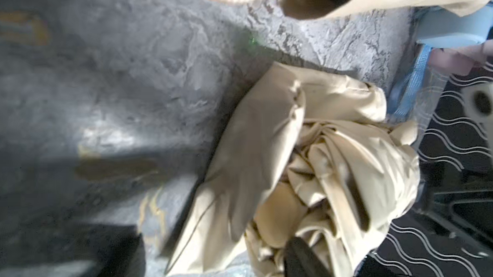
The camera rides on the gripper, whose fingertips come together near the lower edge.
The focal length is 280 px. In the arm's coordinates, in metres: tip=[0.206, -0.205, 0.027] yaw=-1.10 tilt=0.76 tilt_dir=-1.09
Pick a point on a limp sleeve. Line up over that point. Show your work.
Limp sleeve: at (231, 180)
Spot straight below the gripper: (189, 228)
Gap right in the picture ≈ 0.014 m
Gap up in the picture ≈ 0.017 m
Picture right, in the arm's axes = (cos(yaw), sin(yaw)) = (cos(-1.10), sin(-1.10)) = (0.454, -0.891)
Picture up, in the arm's axes = (-sin(yaw), cos(yaw)) = (0.891, 0.454)
Move = gap right × picture right + gap up × picture up = 0.014 × (0.454, -0.891) + 0.017 × (0.891, 0.454) = (0.022, -0.005) m
Target = tip + move = (0.206, -0.205) + (0.022, -0.005) = (0.228, -0.210) m
Distance to move = √(0.022² + (-0.005)²) = 0.023 m
Lined up before moving (within 0.02 m)? 0.023 ≥ 0.02, so no
